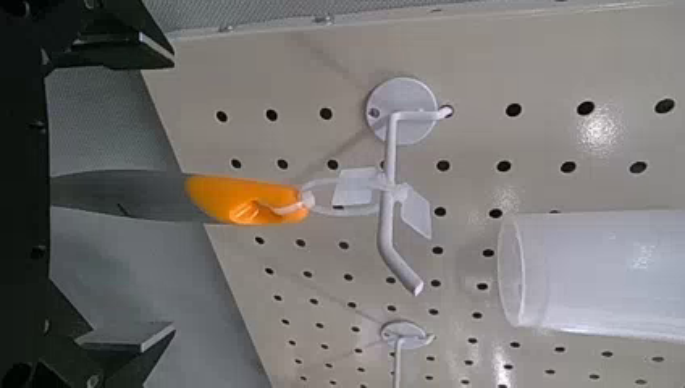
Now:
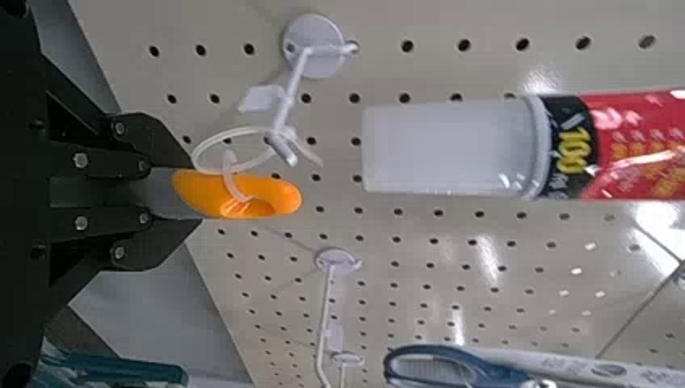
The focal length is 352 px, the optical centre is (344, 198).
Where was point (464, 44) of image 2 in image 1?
[586, 107]
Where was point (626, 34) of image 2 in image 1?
out of view
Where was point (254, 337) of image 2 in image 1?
out of view
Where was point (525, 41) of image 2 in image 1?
[670, 102]
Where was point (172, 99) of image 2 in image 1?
[236, 163]
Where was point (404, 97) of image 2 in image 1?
[503, 165]
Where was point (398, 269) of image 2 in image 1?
[475, 346]
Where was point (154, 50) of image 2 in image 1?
[221, 116]
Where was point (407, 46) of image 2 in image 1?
[514, 109]
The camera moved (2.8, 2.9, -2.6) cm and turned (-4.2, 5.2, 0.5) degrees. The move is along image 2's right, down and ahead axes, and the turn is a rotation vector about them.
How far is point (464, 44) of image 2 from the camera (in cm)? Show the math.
Same point in image 1: (586, 107)
Lens distortion: small
With the camera's turn undone = (586, 107) rotated by (4.2, -5.2, -0.5) degrees = (545, 83)
Shift in x = 545 − 464 = 81 px
Pixels from centre = 545 − 344 = 201 px
Depth = (focal length × move right − pixels from centre × move ahead) ÷ shift = (352 × 2.8 − 201 × (-2.6)) ÷ 81 = (985.6 − (-522.6)) ÷ 81 = 1508.2 ÷ 81 = 18.6 cm
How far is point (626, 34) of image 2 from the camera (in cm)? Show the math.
Same point in image 1: out of view, so can't triangulate
Depth ≈ 17.0 cm
